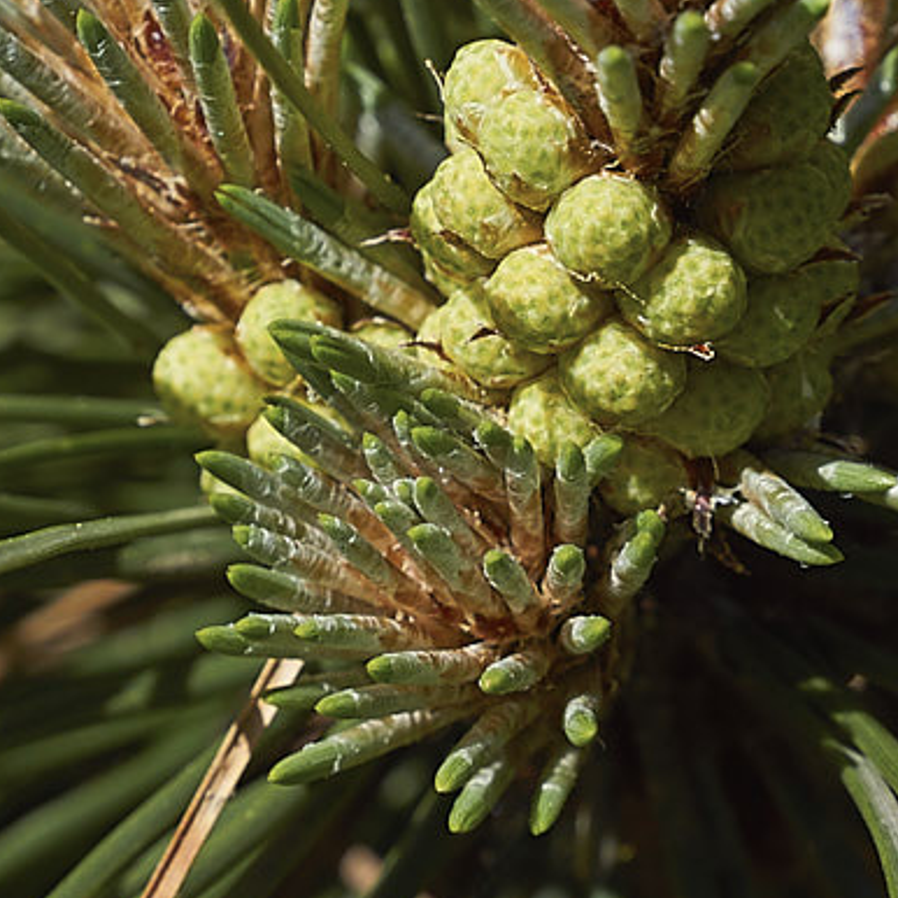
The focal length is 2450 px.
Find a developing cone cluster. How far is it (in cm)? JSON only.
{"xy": [636, 273], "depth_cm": 14.7}
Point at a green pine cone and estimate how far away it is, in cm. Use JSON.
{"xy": [778, 210], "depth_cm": 14.8}
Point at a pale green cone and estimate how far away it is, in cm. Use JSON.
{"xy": [608, 229], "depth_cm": 14.5}
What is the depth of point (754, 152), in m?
0.15
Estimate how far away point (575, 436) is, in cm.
15.5
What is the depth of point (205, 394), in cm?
16.8
